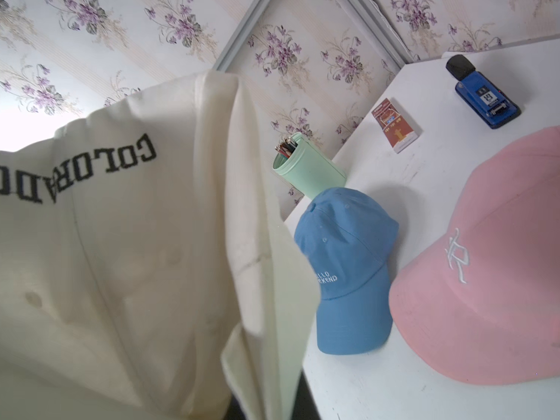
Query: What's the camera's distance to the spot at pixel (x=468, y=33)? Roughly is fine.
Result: 21in
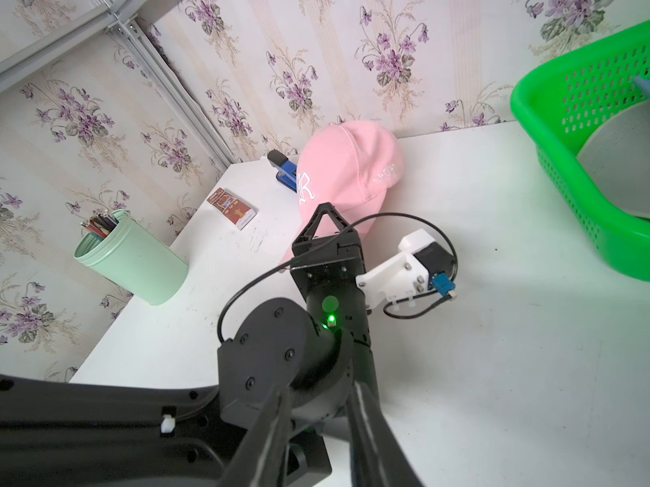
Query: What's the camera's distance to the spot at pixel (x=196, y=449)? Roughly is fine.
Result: 6in
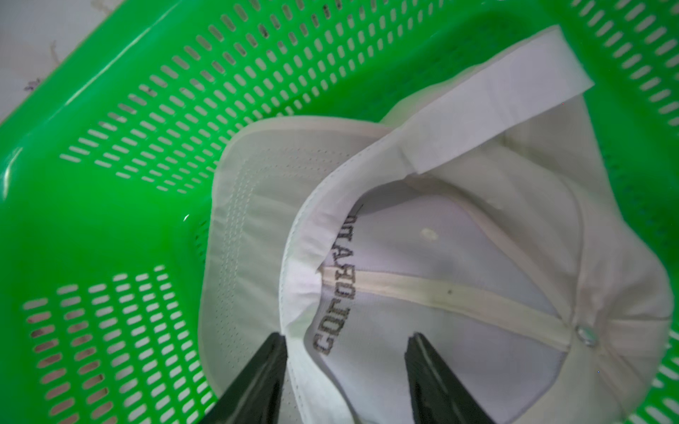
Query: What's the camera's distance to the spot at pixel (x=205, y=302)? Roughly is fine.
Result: 7in
